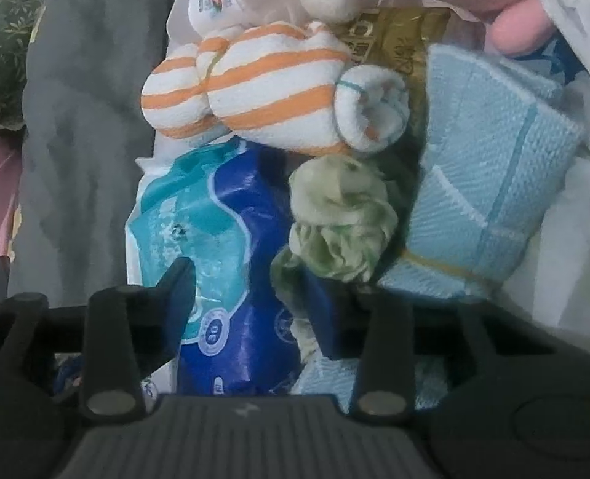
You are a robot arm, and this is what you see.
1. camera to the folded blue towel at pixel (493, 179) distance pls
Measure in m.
0.100 meters, roughly.
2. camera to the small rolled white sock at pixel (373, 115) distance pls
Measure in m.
0.128 meters, roughly.
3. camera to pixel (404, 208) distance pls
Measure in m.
0.128 meters, roughly.
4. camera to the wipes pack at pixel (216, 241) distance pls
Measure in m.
0.164 meters, roughly.
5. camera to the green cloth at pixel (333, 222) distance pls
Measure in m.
0.126 meters, roughly.
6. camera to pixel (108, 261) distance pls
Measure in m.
0.277 meters, roughly.
